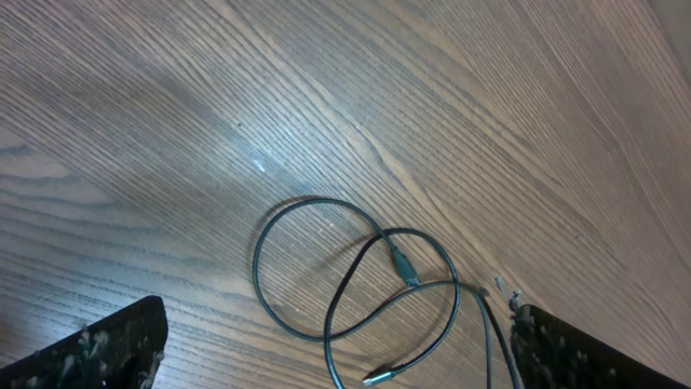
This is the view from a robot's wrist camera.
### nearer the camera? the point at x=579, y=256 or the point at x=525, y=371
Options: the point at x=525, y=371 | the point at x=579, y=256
the point at x=525, y=371

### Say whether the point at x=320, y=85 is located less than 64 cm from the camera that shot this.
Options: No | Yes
Yes

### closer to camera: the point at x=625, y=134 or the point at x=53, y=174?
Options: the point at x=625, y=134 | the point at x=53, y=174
the point at x=53, y=174

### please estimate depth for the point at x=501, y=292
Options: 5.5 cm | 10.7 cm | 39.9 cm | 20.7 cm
39.9 cm

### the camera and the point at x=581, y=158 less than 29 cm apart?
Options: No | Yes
No

